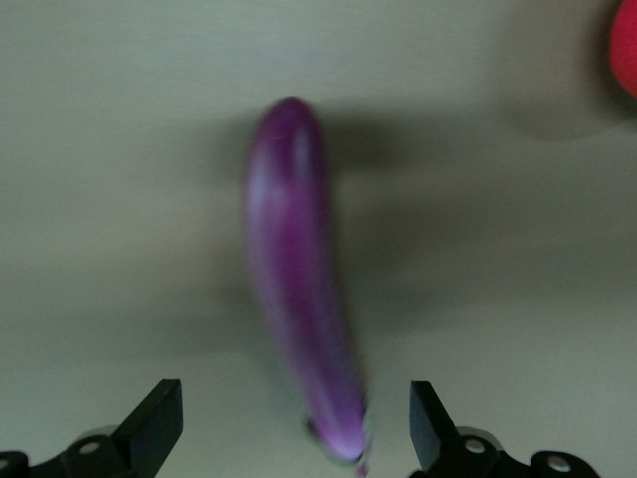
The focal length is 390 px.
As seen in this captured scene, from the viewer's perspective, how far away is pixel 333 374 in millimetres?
223

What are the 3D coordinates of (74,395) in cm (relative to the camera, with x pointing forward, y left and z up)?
(24.2, 15.6, -9.6)

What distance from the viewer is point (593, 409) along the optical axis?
273 mm

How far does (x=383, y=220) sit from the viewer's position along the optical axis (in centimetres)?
20.8

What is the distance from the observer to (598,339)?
0.811 feet

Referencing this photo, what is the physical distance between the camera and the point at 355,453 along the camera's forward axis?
24.7 centimetres

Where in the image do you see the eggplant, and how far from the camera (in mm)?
(300, 310), 199 mm

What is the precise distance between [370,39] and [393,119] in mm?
37

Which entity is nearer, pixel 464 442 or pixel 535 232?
pixel 464 442

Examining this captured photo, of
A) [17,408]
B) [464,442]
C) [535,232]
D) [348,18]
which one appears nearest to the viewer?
[464,442]

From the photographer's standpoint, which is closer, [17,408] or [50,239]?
[50,239]

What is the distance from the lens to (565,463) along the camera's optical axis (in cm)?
9.4

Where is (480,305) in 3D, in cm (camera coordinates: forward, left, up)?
(23.3, -9.6, -3.8)

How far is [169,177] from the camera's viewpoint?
7.56 inches

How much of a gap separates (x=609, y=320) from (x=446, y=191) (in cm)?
14.4

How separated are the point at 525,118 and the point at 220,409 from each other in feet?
0.814

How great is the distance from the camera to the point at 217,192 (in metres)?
0.197

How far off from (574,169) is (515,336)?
0.108m
